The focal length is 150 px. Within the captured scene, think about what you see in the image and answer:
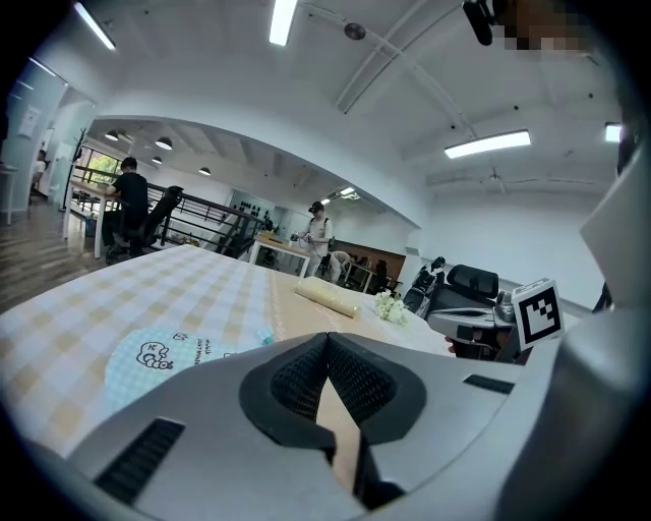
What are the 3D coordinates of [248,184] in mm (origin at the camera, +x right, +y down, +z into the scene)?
(-2437, -2403, 4367)

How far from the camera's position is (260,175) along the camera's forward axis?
4.424m

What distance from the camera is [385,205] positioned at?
2949 mm

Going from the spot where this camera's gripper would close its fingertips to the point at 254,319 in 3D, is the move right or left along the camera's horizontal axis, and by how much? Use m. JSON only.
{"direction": "left", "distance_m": 0.151}

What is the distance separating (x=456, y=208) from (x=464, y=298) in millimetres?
3129

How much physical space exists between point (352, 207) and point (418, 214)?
2.936m

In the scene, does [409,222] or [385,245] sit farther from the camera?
[385,245]

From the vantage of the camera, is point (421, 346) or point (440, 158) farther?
point (440, 158)

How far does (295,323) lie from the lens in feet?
1.091

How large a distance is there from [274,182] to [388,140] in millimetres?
3568

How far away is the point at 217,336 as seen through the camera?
0.646 feet

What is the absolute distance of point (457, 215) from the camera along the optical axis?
2.708 meters

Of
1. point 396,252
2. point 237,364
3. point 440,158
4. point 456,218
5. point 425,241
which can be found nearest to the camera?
point 237,364

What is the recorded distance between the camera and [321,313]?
0.432 metres

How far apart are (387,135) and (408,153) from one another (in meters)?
0.591

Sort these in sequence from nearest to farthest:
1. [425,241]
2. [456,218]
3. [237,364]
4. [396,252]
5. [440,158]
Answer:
[237,364], [440,158], [456,218], [425,241], [396,252]

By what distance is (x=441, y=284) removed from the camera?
0.985m

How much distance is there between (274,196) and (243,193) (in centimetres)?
101.5

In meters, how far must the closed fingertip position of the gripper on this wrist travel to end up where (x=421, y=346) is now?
0.468

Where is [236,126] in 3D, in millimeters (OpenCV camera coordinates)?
(-1384, -2087, 1768)

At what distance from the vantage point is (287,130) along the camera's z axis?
2.046 metres

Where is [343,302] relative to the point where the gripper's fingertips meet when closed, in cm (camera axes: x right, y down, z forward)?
(5.2, 8.7, 37.6)

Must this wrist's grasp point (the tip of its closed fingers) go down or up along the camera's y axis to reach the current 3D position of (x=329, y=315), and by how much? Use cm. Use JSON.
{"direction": "down", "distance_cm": 11.1}

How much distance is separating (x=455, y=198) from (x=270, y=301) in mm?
4240

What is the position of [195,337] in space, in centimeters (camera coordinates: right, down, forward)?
(-18.7, 11.3, 17.1)

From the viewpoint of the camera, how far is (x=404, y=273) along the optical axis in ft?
11.806

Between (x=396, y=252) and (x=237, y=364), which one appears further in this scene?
(x=396, y=252)
